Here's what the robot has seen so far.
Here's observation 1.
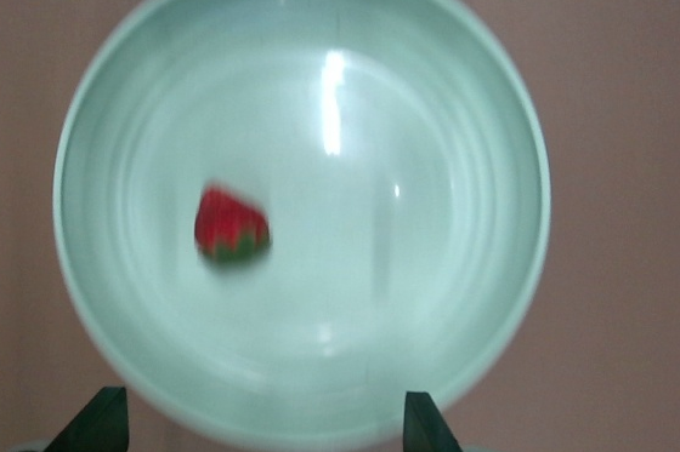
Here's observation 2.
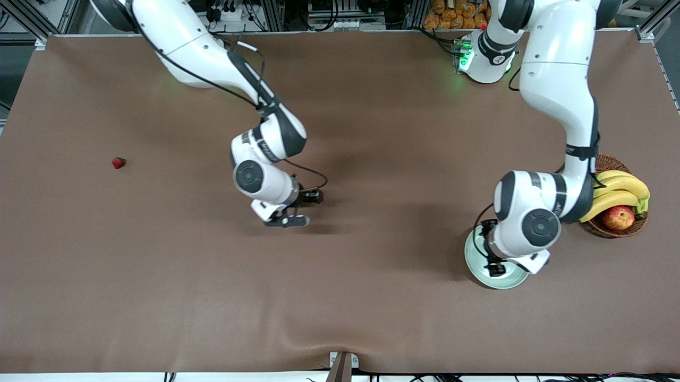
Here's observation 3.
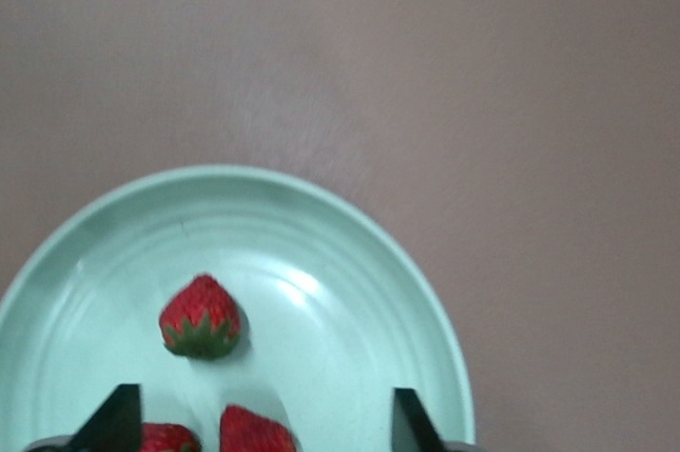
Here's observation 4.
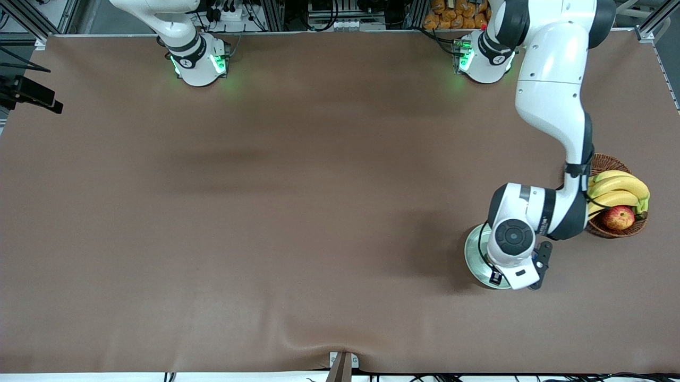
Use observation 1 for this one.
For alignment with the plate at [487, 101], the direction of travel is right.
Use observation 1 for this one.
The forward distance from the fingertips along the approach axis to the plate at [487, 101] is 3.8 centimeters.
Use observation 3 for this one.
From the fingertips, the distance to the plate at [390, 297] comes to 6.8 centimeters.
